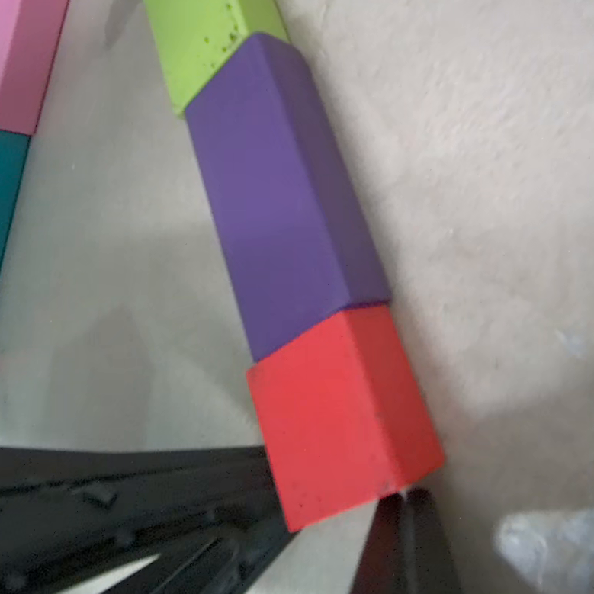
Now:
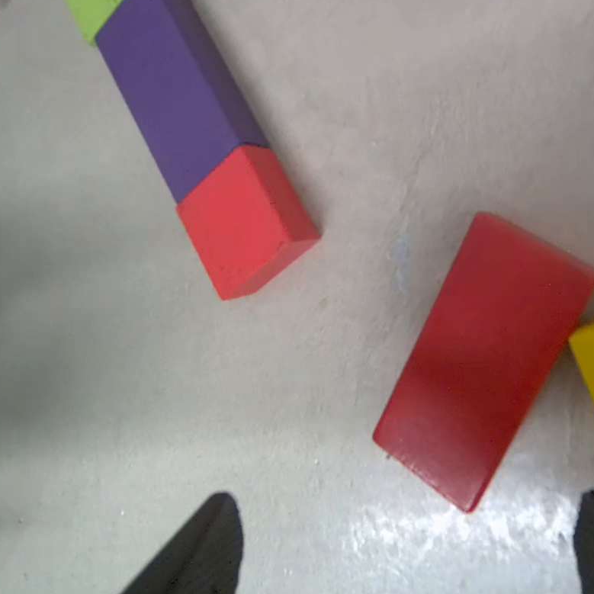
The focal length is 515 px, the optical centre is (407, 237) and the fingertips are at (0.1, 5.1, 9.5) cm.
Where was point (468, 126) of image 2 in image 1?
out of view
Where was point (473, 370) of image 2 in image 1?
out of view
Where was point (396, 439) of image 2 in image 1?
out of view
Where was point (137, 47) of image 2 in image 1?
[232, 130]
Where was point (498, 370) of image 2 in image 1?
out of view
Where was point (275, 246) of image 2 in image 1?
[376, 487]
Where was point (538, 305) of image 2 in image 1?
out of view
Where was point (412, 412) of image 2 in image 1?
out of view
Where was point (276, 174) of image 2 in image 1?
[391, 356]
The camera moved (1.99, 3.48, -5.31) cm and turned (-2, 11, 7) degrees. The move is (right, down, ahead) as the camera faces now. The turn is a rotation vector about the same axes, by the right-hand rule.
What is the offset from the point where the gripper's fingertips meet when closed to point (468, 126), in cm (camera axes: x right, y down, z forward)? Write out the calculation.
Match in image 1: out of view, so can't triangulate
Estimated depth ≈ 13.5 cm
Right of the camera ≈ 1.6 cm
Down from the camera ≈ -2.7 cm
Offset = (right, down, depth) - fingertips = (1.6, -2.7, 13.5) - (0.1, 5.1, 9.5) = (1.5, -7.8, 4.0) cm
Would closing now pinch that exact spot? no
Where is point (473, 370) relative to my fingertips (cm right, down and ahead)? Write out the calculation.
Match in image 1: out of view, so can't triangulate
Estimated depth ≈ 12.0 cm
Right of the camera ≈ 1.5 cm
Down from the camera ≈ 2.9 cm
Offset = (right, down, depth) - fingertips = (1.5, 2.9, 12.0) - (0.1, 5.1, 9.5) = (1.4, -2.2, 2.5) cm
Would closing now pinch that exact spot? no
